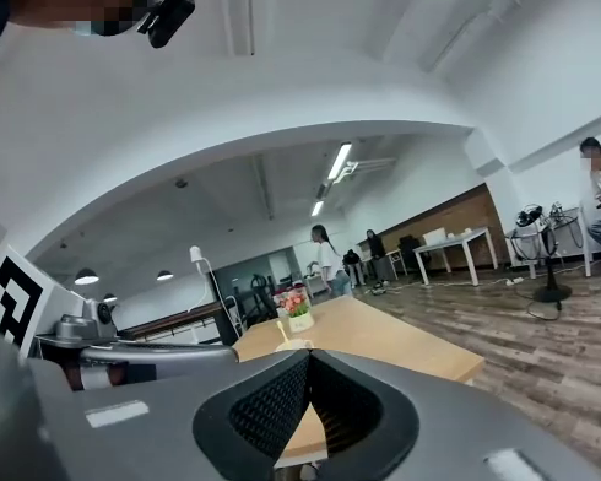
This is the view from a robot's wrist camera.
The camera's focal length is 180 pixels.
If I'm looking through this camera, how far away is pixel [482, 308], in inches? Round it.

53

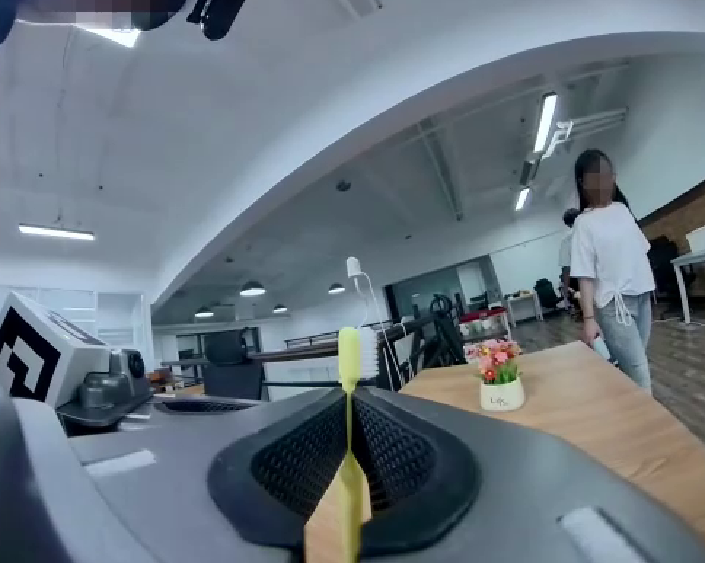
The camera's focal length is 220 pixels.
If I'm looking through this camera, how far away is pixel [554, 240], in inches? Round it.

158

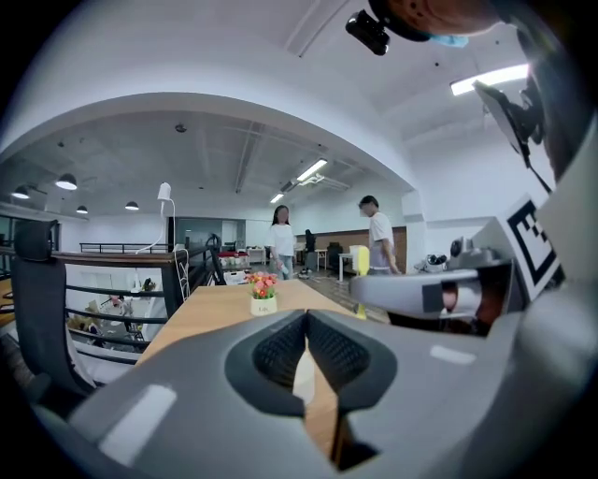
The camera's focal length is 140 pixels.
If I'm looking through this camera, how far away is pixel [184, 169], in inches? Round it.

130

